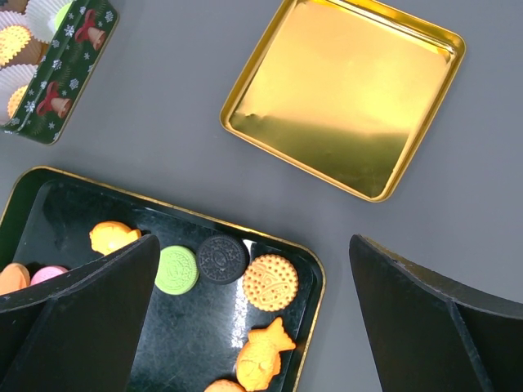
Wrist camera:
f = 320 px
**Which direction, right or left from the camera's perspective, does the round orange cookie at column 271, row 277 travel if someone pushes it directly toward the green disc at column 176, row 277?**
left

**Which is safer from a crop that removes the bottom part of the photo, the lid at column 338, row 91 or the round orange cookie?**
the lid

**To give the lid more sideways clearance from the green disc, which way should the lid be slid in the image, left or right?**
right

